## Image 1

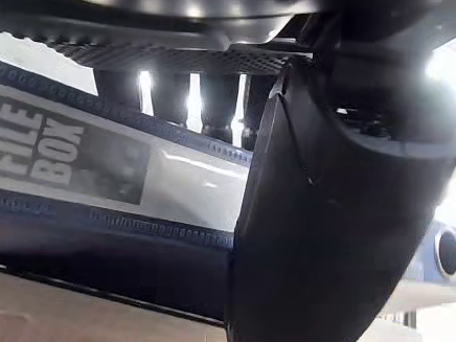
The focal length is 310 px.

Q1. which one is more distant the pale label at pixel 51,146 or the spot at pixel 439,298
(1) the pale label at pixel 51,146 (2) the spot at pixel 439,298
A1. (2) the spot at pixel 439,298

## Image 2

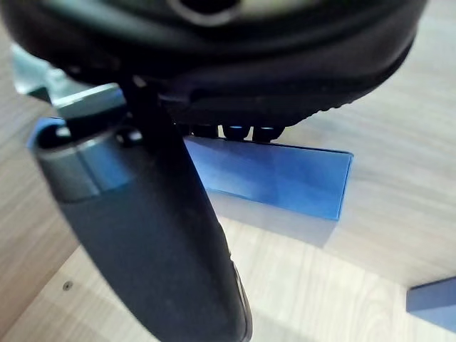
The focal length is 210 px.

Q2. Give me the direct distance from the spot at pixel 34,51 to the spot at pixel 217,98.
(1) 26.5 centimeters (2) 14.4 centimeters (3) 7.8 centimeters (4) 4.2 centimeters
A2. (4) 4.2 centimeters

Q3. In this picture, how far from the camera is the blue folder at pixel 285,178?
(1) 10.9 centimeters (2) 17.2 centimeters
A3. (1) 10.9 centimeters

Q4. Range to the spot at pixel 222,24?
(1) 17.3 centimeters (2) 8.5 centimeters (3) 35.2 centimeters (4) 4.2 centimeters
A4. (4) 4.2 centimeters

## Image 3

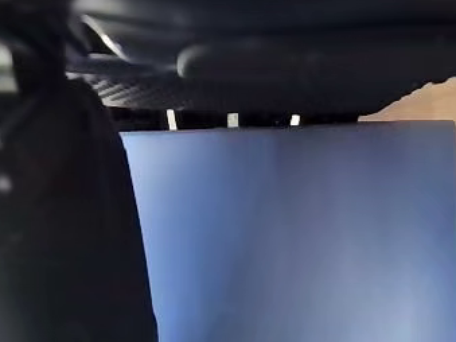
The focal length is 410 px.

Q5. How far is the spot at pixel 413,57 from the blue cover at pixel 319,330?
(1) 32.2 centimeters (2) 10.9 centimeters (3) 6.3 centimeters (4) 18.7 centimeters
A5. (3) 6.3 centimeters

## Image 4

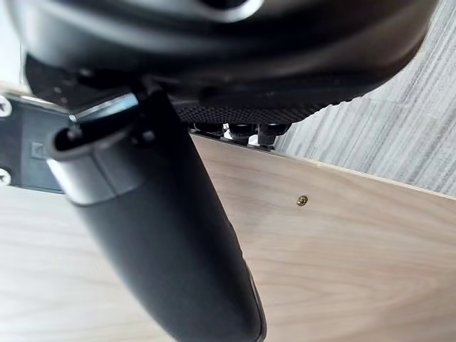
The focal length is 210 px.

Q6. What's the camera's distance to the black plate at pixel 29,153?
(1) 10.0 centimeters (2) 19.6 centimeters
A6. (1) 10.0 centimeters

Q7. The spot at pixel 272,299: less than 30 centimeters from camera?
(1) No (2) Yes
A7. (2) Yes

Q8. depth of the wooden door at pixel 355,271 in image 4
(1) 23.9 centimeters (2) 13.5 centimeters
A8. (1) 23.9 centimeters

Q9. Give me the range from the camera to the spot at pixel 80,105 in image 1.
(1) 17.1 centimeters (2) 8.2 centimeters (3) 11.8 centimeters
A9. (2) 8.2 centimeters

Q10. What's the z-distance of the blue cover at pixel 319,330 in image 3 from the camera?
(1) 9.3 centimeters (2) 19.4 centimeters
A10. (1) 9.3 centimeters

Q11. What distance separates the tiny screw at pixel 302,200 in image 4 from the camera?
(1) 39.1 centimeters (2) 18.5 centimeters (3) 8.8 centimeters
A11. (2) 18.5 centimeters

